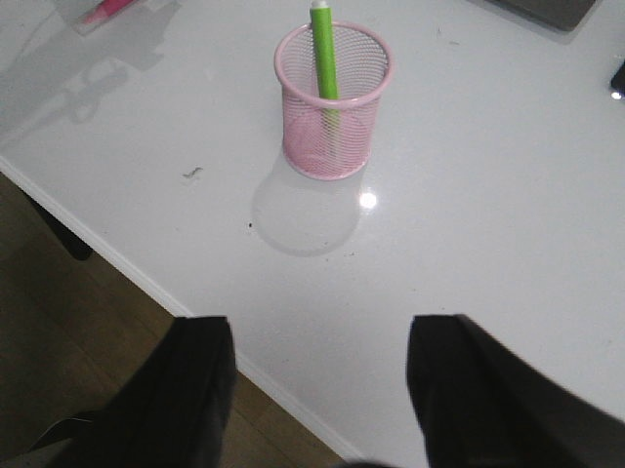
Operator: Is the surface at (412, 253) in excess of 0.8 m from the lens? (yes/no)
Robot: No.
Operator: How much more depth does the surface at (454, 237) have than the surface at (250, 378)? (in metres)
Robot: 0.058
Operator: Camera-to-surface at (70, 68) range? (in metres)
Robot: 0.483
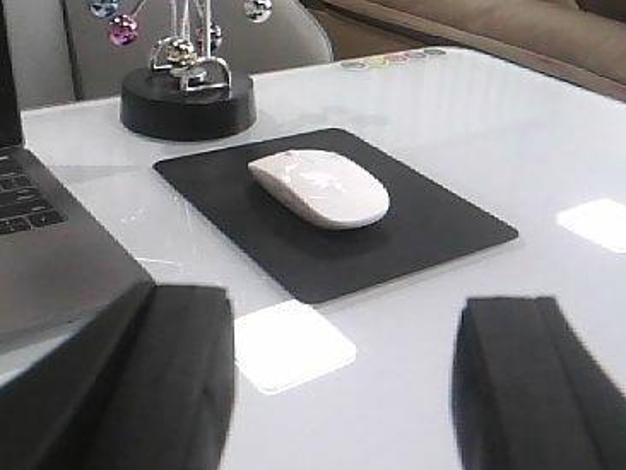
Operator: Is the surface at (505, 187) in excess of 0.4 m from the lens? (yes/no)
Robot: Yes.
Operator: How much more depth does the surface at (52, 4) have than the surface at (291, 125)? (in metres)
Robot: 0.156
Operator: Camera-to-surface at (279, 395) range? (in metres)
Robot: 0.381
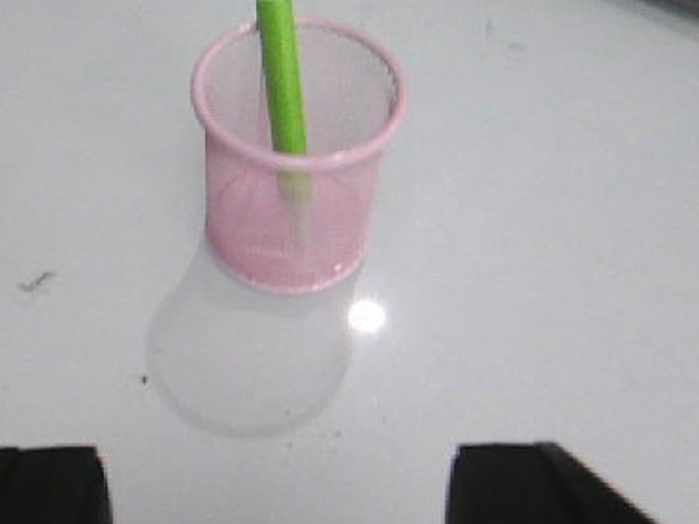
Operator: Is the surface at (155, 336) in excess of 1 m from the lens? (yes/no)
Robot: No.
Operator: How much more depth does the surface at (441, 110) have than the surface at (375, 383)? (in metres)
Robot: 0.102
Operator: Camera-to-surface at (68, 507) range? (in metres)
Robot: 0.097
